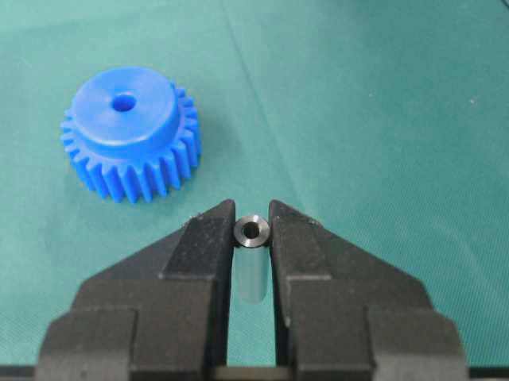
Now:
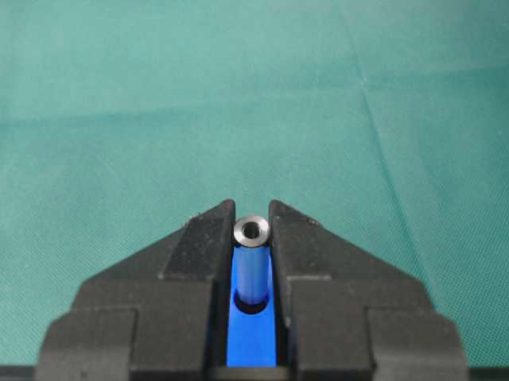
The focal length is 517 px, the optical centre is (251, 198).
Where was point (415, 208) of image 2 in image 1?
[257, 67]
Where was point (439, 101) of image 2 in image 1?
out of view
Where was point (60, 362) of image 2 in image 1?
on the gripper
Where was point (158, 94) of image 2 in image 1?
[61, 12]
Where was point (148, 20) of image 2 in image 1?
out of view
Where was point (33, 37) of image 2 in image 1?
out of view
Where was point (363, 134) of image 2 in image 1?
[220, 25]
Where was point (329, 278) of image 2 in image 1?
on the gripper
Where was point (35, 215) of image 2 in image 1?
out of view
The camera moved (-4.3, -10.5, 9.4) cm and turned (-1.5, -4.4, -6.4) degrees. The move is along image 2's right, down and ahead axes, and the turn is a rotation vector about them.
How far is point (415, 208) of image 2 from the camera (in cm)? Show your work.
Same point in image 1: (257, 67)
Lens distortion: small
Corrected for the turn = (257, 67) rotated by (1.5, 4.4, 6.4) degrees = (312, 56)
Disparity in y = 56 - 208 = -152 px
Pixels from centre = 56 - 198 = -142 px
Depth = (focal length · move down - pixels from centre · move ahead) / disparity = (517 · (-10.5) - (-142) · 9.4) / (-152) = (-5428.5 - (-1334.8)) / (-152) = -4093.7 / (-152) = 26.9 cm
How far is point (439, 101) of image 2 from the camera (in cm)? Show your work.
Same point in image 1: out of view, so can't triangulate
Depth ≈ 30.8 cm
